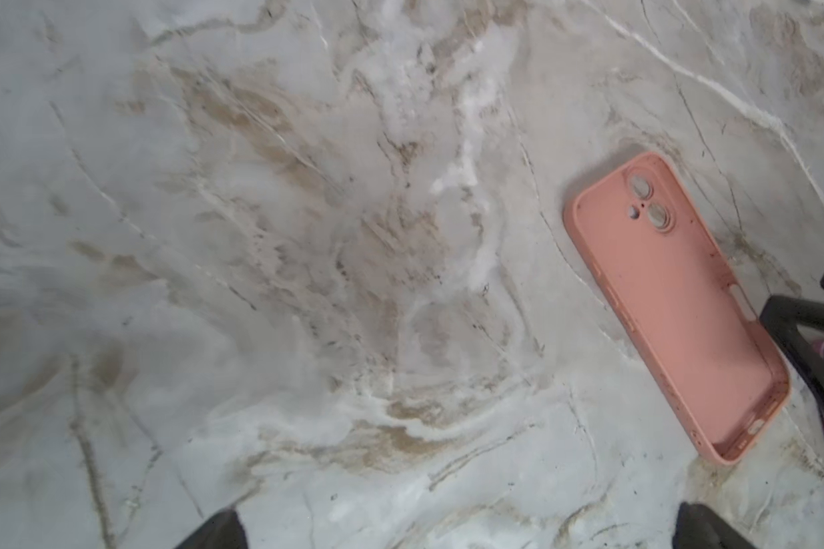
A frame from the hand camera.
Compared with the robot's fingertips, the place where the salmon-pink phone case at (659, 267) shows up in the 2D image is higher.
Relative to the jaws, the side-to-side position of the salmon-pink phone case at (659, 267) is 11.1 cm right.
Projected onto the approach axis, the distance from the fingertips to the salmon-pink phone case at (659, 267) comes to 16.0 cm.
